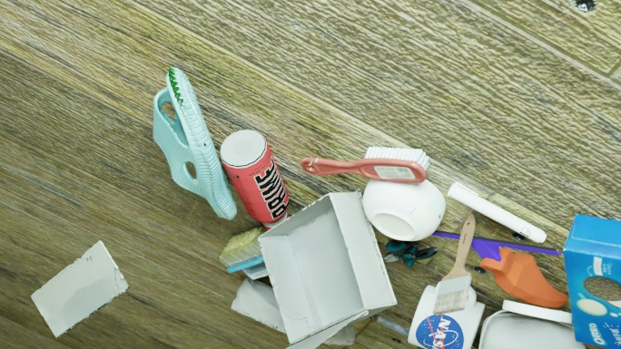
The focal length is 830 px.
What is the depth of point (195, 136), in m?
1.032
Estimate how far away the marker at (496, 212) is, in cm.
100.4
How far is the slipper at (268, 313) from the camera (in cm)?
141.6
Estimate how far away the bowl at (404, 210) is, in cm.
104.4
